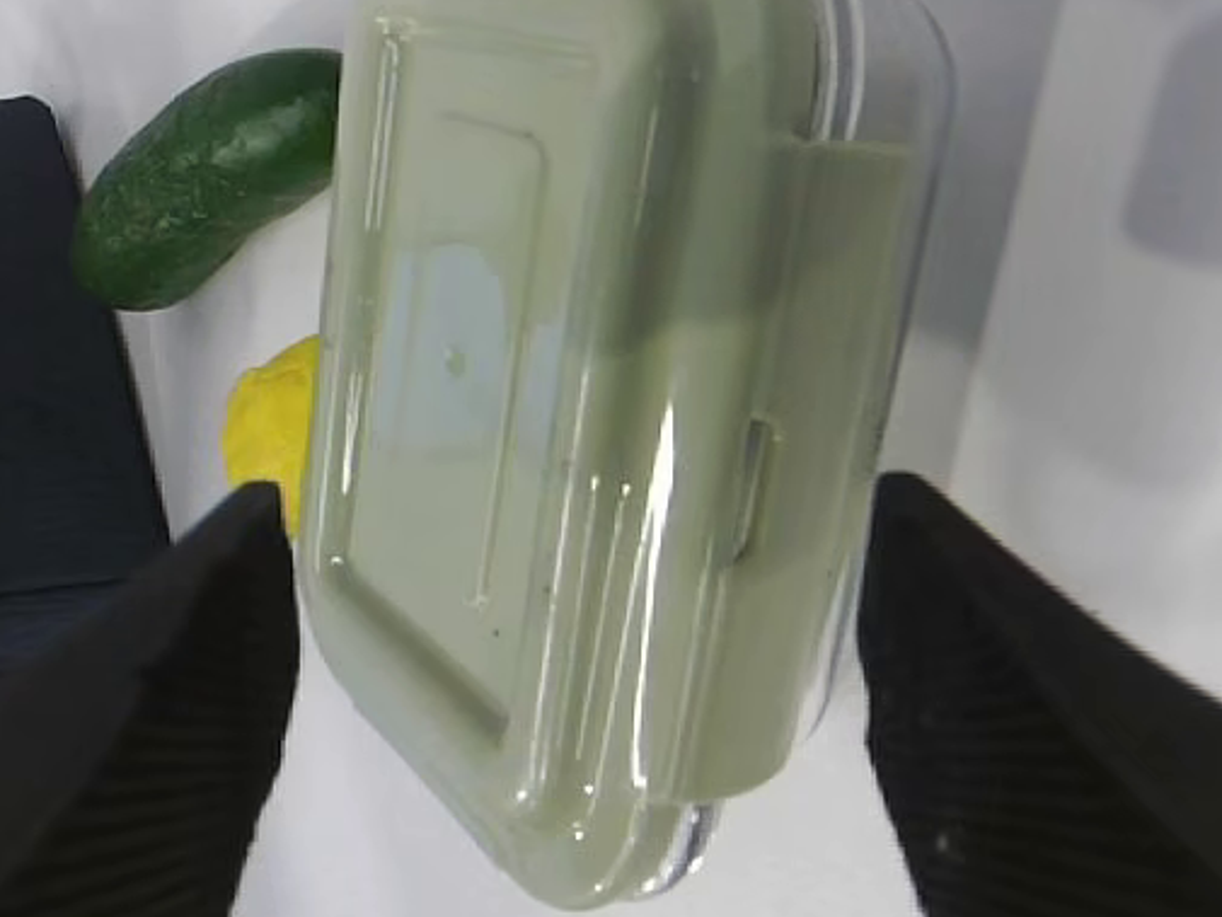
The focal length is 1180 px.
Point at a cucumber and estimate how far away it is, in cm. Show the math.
Location: (233, 153)
Opposite edges: (163, 110), (258, 229)
Size in the image = sqrt((258 - 163)^2 + (229 - 110)^2) = 152 px
Real size ≈ 3.9 cm
Distance from the camera = focal length * real size / size in the image = 1180 * 3.9 / 152 = 30.3 cm
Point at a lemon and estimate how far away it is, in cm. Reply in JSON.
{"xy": [262, 439], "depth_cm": 26.1}
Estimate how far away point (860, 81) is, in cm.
13.4
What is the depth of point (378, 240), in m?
0.187
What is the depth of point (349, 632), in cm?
19.6
